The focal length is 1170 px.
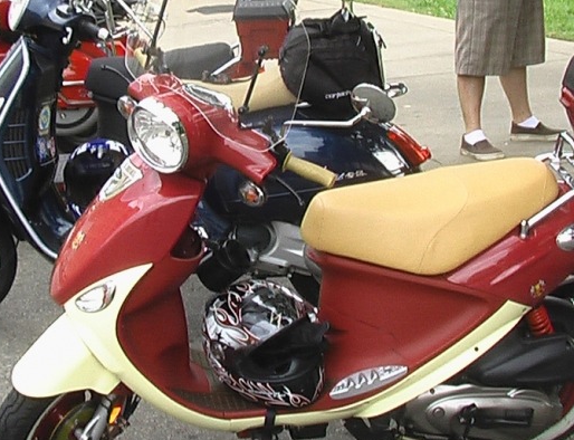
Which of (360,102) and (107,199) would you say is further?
(360,102)

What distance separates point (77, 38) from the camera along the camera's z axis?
4685 millimetres

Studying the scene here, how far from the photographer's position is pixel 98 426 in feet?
10.6

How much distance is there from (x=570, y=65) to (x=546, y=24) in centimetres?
684

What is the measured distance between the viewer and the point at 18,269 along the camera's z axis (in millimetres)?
5410

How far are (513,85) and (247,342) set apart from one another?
3716mm

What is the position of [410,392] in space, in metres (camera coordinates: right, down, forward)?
(0.34, 0.47, 3.21)

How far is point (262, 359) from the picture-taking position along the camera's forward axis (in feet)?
10.8

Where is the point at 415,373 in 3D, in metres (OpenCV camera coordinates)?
(0.36, 0.42, 3.23)

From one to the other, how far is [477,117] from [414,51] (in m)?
3.11

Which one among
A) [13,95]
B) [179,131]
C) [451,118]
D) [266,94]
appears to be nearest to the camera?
[179,131]

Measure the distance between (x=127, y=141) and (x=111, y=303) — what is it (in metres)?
2.25

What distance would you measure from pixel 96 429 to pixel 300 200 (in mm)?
1457

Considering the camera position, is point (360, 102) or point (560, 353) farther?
point (360, 102)

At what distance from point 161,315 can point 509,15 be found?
3625 millimetres

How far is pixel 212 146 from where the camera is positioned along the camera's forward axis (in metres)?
2.96

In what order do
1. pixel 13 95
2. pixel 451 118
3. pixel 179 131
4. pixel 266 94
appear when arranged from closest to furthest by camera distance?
1. pixel 179 131
2. pixel 266 94
3. pixel 13 95
4. pixel 451 118

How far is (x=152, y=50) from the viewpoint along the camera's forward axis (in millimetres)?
3501

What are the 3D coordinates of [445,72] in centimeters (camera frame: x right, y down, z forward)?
(116, -108, 860)

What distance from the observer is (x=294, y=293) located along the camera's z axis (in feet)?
11.3

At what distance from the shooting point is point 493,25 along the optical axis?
20.4 ft

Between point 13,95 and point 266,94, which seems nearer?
point 266,94

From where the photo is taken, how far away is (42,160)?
4.79 metres
